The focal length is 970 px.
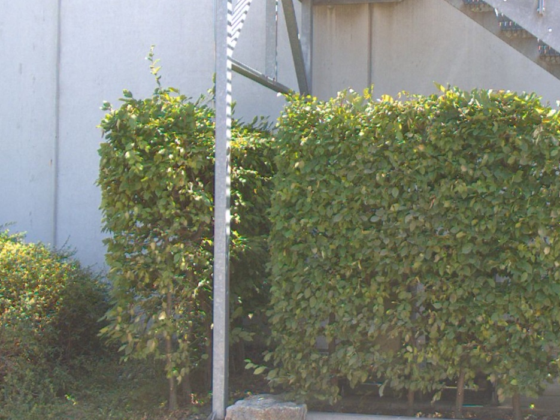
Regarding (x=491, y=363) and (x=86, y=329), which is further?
(x=86, y=329)

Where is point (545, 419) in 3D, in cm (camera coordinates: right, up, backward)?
(158, -119, -567)

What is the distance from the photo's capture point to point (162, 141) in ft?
20.0

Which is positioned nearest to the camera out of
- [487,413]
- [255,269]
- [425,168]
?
[425,168]

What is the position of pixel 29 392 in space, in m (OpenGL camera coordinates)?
(-1.64, -1.15, -6.56)

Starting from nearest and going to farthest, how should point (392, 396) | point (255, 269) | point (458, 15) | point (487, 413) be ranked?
point (487, 413), point (392, 396), point (255, 269), point (458, 15)

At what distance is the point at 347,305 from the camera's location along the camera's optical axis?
226 inches

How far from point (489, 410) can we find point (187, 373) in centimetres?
197

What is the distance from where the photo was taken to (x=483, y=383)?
6.31 meters

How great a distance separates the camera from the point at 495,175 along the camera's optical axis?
5486 millimetres

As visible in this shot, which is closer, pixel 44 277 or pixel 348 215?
pixel 348 215

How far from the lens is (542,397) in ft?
21.4

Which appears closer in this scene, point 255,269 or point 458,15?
point 255,269

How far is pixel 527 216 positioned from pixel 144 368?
3.49 metres

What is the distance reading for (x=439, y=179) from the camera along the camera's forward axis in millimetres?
5613

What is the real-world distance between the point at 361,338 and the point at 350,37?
3172mm

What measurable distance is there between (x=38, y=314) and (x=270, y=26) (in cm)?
321

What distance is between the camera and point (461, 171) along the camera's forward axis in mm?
5534

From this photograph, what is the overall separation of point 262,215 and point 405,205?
1514 millimetres

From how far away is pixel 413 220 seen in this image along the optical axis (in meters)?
5.54

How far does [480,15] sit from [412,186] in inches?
61.7

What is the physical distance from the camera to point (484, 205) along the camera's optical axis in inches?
216

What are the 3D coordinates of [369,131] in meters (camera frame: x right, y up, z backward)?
(0.53, 0.45, -5.72)
